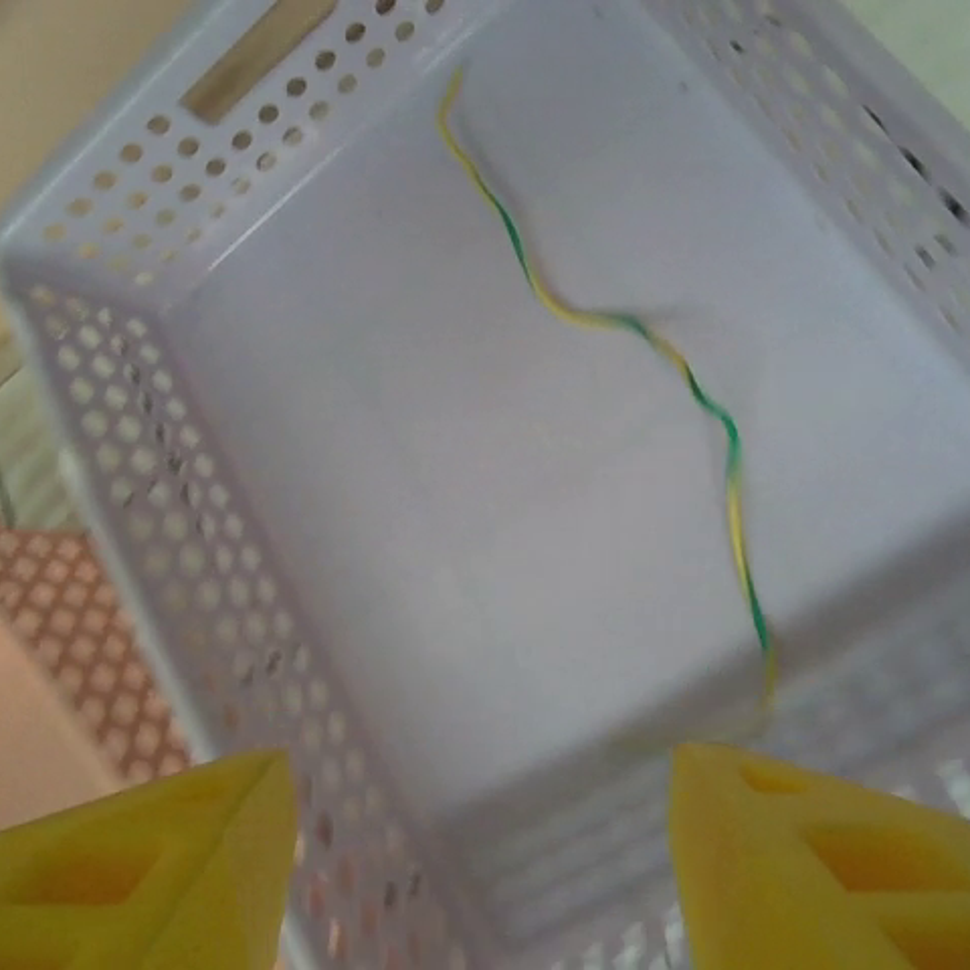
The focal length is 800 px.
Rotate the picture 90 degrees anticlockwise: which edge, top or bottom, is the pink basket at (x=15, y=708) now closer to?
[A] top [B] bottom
[B]
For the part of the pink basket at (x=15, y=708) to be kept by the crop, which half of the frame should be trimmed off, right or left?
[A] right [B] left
[A]
